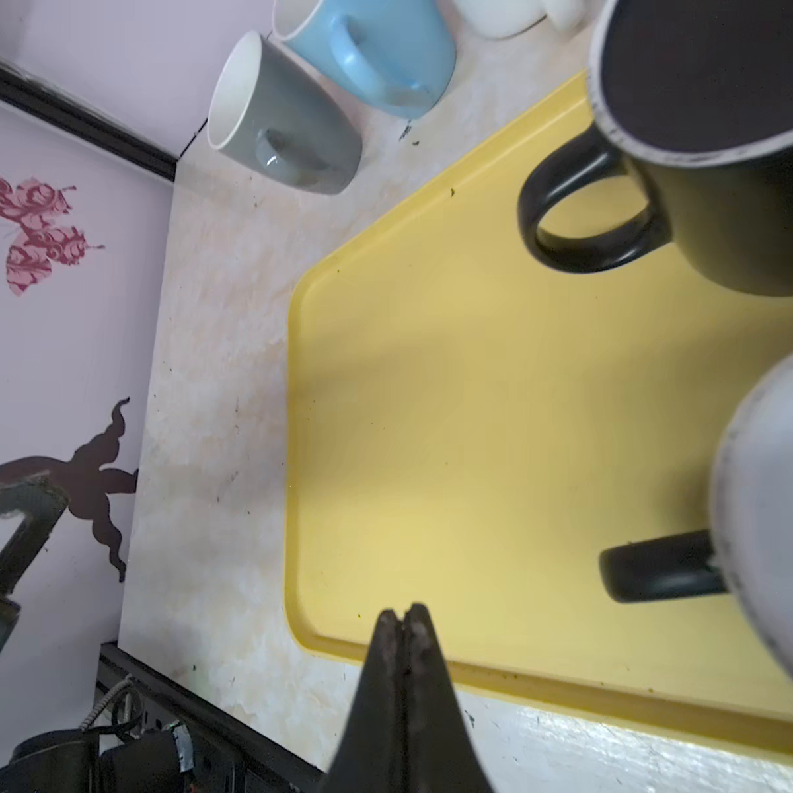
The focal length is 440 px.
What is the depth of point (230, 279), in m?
0.533
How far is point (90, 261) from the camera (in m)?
0.670
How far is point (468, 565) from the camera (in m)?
0.238
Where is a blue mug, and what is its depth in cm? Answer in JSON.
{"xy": [379, 45], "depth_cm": 26.4}
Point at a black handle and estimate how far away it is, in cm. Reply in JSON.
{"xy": [661, 568], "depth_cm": 12.7}
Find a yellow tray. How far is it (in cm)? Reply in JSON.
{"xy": [511, 400], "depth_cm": 23.6}
